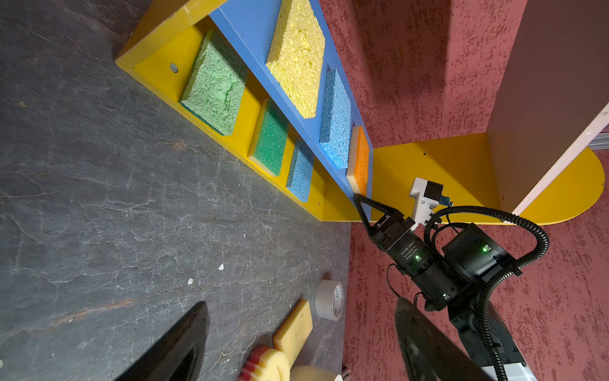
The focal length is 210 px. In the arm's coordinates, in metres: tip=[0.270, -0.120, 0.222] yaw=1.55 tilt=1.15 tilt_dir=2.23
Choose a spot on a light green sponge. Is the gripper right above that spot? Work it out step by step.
Light green sponge: pixel (212, 94)
Spot straight below the gripper: (97, 267)
Gap right in the image ≈ 0.083 m
Gap up in the image ≈ 0.194 m
Image right, in the arm's axes = (cos(yaw), sin(yaw)) = (cos(1.55), sin(1.55)) = (0.021, 1.000)
Image up, in the arm's axes = (-sin(yaw), cos(yaw)) = (-1.000, 0.021)
Move = gap right × image right + gap up × image up = 0.083 × (0.021, 1.000) + 0.194 × (-1.000, 0.021) = (-0.192, 0.087) m
Target = tip + move = (0.270, -0.120) + (-0.192, 0.087) = (0.078, -0.033) m
Length of the move = √((-0.192)² + 0.087²) = 0.211 m
Lined up (within 0.02 m)? 0.211 ≥ 0.02, so no
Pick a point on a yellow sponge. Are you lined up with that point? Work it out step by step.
Yellow sponge: pixel (295, 60)
Spot straight below the gripper: (97, 267)
Gap right in the image ≈ 0.080 m
Gap up in the image ≈ 0.189 m
Image right, in the arm's axes = (cos(yaw), sin(yaw)) = (cos(1.55), sin(1.55)) = (0.021, 1.000)
Image up, in the arm's axes = (-sin(yaw), cos(yaw)) = (-1.000, 0.021)
Move = gap right × image right + gap up × image up = 0.080 × (0.021, 1.000) + 0.189 × (-1.000, 0.021) = (-0.187, 0.084) m
Target = tip + move = (0.270, -0.120) + (-0.187, 0.084) = (0.083, -0.036) m
Length of the move = √((-0.187)² + 0.084²) = 0.205 m
Lined up (within 0.02 m)? 0.205 ≥ 0.02, so no
